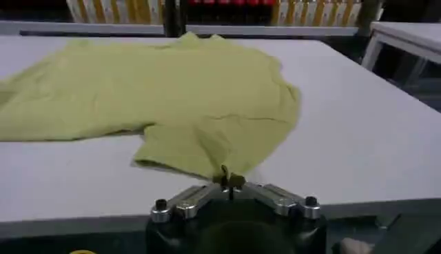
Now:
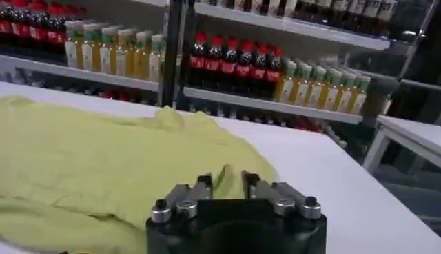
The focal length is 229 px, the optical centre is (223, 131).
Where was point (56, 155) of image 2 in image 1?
[121, 72]
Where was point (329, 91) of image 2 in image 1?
[324, 6]
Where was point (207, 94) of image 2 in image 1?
[209, 28]
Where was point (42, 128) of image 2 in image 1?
[99, 60]
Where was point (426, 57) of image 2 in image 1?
out of view
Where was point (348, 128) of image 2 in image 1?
[343, 45]
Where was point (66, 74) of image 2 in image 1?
[73, 30]
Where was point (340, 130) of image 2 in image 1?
[338, 46]
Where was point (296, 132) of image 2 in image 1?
[293, 42]
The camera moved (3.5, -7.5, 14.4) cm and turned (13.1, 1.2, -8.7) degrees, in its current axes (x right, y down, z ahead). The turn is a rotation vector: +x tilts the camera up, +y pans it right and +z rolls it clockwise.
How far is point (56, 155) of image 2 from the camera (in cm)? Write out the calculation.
Match in image 1: (121, 72)
Lens distortion: small
Corrected for the turn = (121, 72) rotated by (-13.1, -1.2, 8.7) degrees = (125, 111)
Shift in x = 125 − 56 = 69 px
Pixels from centre = 125 − 223 = -98 px
Depth = (focal length × move right − pixels from centre × move ahead) ÷ shift = (229 × 3.5 − (-98) × 14.4) ÷ 69 = (801.5 − (-1411.2)) ÷ 69 = 2212.7 ÷ 69 = 32.1 cm
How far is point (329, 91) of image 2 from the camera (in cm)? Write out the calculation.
Match in image 1: (324, 6)
Lens distortion: small
Corrected for the turn = (324, 6) rotated by (-13.1, -1.2, 8.7) degrees = (323, 82)
Shift in y = 82 − 91 = -9 px, too small to triangulate
Depth by eye ≈ 108.5 cm
